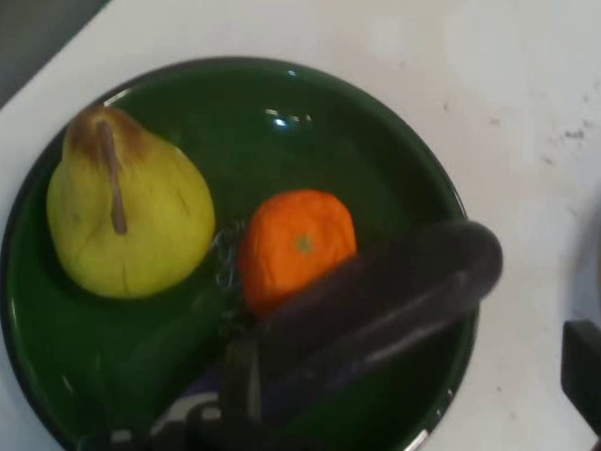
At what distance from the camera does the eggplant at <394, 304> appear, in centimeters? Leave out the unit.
27.4
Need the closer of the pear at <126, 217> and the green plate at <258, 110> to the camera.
pear
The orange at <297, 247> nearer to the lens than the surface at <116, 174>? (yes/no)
no
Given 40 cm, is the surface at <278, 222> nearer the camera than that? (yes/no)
yes
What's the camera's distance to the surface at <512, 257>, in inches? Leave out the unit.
14.9
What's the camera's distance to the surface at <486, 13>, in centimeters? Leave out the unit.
43.3
